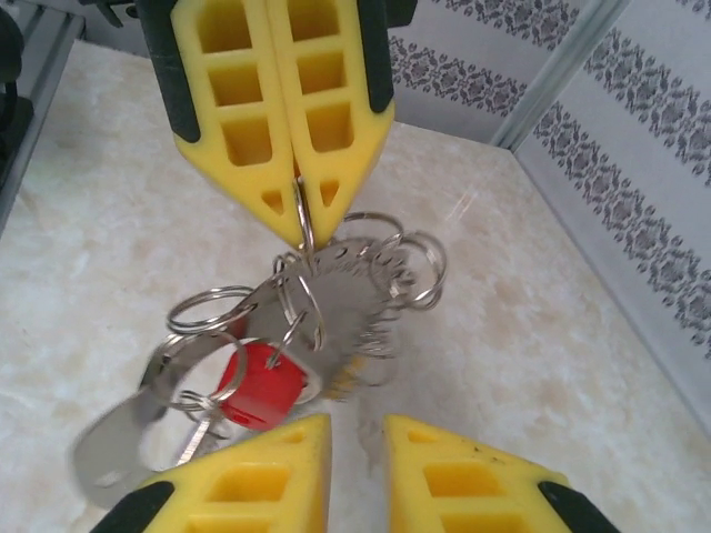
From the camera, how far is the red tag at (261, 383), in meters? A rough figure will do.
0.13m

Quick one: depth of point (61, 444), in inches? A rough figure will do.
10in

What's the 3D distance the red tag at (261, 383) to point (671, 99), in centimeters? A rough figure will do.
73cm

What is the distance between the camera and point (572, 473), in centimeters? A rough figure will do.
40cm

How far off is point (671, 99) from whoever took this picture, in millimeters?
612mm

